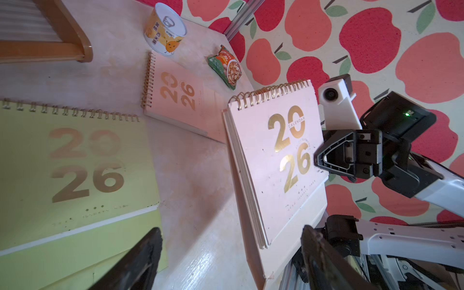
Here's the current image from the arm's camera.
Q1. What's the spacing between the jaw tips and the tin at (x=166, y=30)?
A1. That's about 38.5 cm.

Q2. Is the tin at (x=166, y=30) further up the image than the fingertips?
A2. Yes.

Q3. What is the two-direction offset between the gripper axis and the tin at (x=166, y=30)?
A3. Move the gripper 13.1 cm left and 12.9 cm up.

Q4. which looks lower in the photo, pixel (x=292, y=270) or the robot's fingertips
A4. Pixel (x=292, y=270) is lower in the photo.

